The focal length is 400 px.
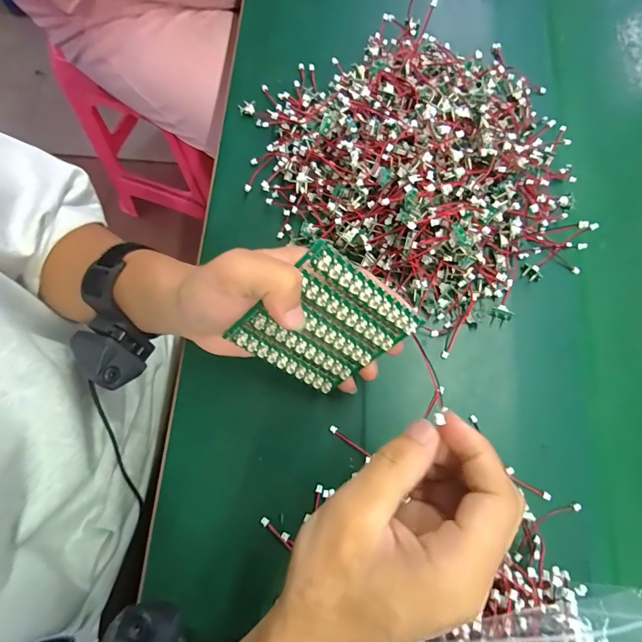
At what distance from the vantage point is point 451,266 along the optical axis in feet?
0.982

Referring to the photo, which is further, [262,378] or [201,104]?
[201,104]

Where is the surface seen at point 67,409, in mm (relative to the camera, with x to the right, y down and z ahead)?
(-190, 66, 300)

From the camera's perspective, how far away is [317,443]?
290 millimetres

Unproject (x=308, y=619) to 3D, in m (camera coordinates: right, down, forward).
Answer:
(-0.005, 0.120, 0.160)

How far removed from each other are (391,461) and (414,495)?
4.4cm

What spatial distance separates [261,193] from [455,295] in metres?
0.178

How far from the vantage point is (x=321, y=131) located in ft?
1.071

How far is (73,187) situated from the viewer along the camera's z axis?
0.328m

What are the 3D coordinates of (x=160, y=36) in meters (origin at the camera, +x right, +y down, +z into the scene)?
(-0.223, -0.395, 0.554)

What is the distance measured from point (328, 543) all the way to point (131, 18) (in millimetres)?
680

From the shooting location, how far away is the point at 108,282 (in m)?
0.268

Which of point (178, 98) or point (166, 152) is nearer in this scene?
point (178, 98)

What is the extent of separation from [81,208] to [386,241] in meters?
0.252

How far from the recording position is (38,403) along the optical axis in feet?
0.930

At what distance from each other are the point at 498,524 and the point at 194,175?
0.919m

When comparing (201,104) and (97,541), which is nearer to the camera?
(97,541)

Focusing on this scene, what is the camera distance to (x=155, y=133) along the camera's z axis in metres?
1.484

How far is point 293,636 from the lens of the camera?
0.528 feet

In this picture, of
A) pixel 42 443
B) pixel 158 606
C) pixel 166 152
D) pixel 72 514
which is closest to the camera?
pixel 158 606

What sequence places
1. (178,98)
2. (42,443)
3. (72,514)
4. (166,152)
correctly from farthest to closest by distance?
1. (166,152)
2. (178,98)
3. (72,514)
4. (42,443)

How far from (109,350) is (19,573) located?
213 mm

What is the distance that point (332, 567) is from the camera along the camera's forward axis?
15.9 centimetres
